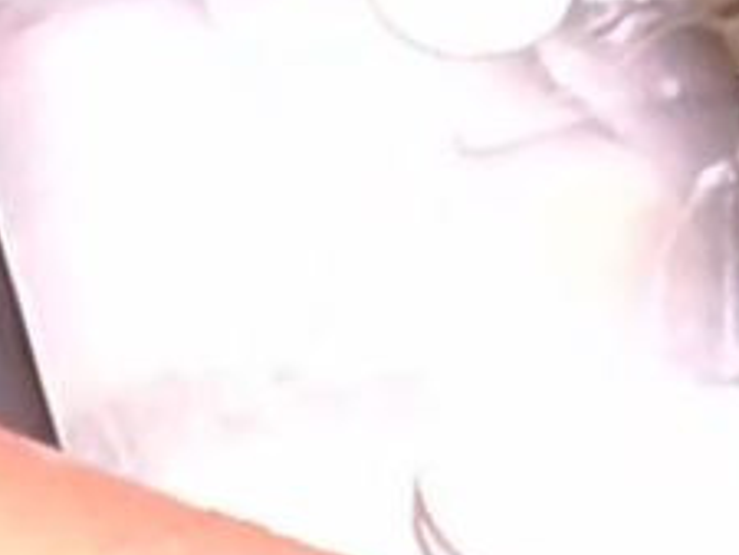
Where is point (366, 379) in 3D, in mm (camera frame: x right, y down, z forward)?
(-1, 32, 663)

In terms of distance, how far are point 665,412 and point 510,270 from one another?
0.221 ft

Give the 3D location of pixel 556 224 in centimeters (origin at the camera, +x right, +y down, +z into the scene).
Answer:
(6.0, -1.7, 67.8)

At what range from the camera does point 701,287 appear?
66.8cm

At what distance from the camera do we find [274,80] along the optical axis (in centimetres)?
69.6

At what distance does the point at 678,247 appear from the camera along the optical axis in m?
0.675

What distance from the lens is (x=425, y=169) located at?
2.245ft

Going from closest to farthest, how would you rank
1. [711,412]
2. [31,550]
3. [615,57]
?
[31,550], [711,412], [615,57]

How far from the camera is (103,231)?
2.236 ft

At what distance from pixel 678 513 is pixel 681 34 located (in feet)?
0.582

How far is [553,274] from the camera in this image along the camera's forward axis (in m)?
0.670

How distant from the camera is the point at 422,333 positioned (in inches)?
26.27

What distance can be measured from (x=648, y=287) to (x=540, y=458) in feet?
0.217

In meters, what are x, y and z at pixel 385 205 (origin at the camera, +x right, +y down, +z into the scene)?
(0.005, -0.023, 0.680)

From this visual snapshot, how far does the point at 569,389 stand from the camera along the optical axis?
0.657 metres

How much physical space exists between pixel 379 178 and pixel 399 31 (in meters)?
0.061

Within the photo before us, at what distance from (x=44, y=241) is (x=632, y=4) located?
21.7 cm

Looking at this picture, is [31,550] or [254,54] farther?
[254,54]

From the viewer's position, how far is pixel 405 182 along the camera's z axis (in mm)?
683

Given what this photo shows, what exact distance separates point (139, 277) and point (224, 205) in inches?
1.44

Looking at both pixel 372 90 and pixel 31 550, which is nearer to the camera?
pixel 31 550

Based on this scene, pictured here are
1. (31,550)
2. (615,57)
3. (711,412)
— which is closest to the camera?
(31,550)
